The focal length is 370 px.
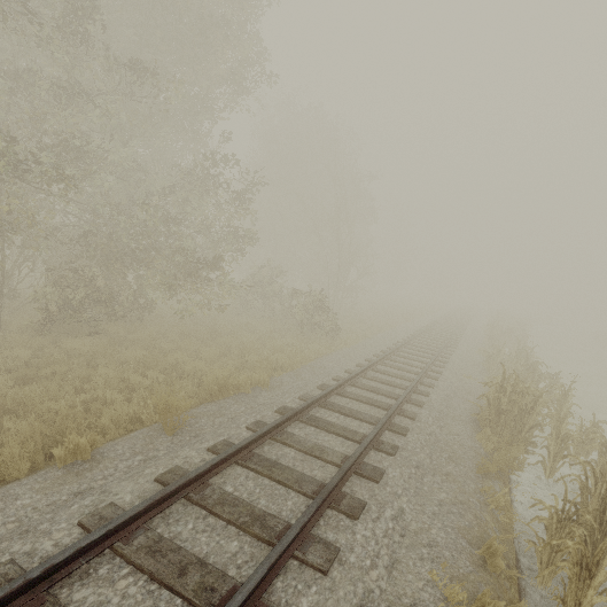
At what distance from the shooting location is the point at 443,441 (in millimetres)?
7659

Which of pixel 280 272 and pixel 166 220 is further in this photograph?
pixel 280 272

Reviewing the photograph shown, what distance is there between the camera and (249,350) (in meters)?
12.1

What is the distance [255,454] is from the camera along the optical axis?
5.70 metres

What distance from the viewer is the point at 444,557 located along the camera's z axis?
14.4 ft

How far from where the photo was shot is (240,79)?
46.3 feet

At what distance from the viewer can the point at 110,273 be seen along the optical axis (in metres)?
13.0

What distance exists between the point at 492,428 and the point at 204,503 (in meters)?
7.18

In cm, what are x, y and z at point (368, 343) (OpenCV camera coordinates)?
(301, 186, 1657)

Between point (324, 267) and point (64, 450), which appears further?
point (324, 267)

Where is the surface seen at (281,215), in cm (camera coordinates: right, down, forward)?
(-163, -682, 2883)

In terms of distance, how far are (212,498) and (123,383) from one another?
5.04 metres

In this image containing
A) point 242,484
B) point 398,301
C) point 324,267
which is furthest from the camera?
point 398,301

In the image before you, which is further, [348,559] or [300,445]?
[300,445]

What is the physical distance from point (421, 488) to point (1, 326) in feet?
41.3

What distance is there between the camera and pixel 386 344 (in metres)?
16.2

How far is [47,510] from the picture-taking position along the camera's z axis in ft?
14.1

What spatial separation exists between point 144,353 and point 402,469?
25.4 ft

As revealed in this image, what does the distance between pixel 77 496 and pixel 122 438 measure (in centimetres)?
157

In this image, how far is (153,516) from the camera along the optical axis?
4.12m

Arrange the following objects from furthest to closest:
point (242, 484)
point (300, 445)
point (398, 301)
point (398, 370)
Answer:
point (398, 301), point (398, 370), point (300, 445), point (242, 484)
